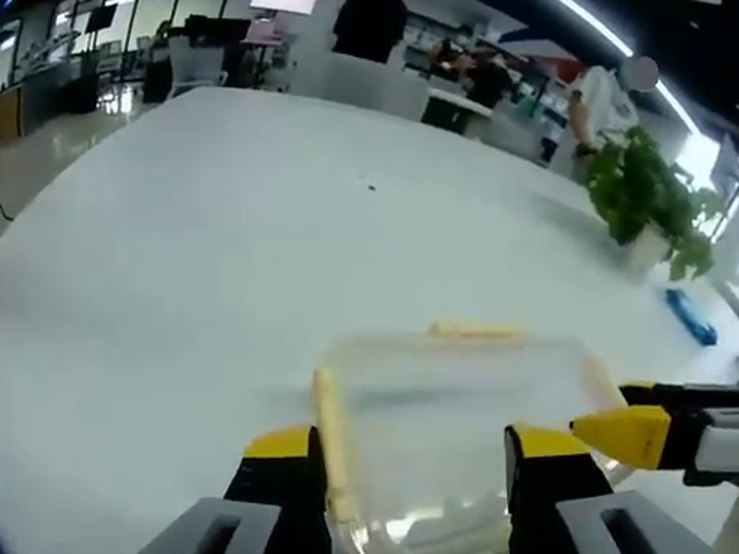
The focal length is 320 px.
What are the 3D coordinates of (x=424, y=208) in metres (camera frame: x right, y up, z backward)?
(0.075, 0.095, -0.428)

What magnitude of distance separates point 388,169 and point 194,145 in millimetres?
329

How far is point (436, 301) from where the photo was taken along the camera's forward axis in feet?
0.935

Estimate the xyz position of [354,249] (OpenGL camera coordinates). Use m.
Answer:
(-0.015, 0.027, -0.314)

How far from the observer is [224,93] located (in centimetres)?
73.2

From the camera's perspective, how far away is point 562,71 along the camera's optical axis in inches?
142.16

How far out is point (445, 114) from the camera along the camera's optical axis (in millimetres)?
2652

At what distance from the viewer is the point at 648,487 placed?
0.151 m

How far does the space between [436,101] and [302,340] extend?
2.905 meters

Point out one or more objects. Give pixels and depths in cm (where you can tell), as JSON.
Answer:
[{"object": "yellow latch", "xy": [330, 431]}, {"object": "clear plastic container", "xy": [447, 431]}, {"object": "potted plant", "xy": [651, 201], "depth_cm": 41.1}, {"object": "white table", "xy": [231, 253], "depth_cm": 26.4}]

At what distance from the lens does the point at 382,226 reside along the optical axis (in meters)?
0.361

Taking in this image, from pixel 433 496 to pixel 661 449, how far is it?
0.409ft

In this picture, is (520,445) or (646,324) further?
(646,324)

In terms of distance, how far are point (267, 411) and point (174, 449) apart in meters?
0.065

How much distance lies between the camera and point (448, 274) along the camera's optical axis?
32.3cm

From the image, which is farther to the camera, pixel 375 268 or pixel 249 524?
pixel 375 268

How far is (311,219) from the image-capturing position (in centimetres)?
33.5

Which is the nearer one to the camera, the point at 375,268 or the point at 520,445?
the point at 520,445
